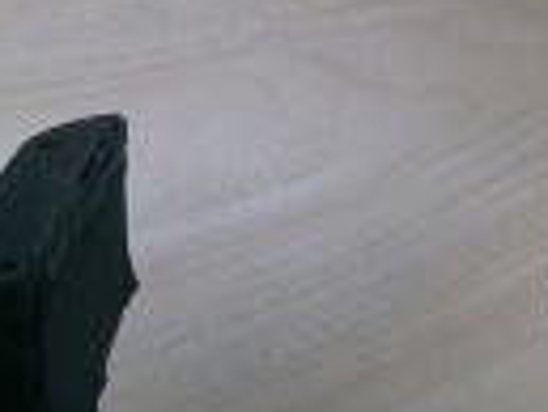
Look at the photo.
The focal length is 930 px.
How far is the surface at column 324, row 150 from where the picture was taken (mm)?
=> It's about 162mm away.
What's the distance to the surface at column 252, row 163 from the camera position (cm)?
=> Looks like 15.9cm.
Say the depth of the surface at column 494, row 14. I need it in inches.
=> I'd estimate 7.1in.
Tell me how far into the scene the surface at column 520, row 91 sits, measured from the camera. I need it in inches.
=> Looks like 6.8in.
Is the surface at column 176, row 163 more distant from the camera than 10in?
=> No.
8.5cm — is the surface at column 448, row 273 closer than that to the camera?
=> No.
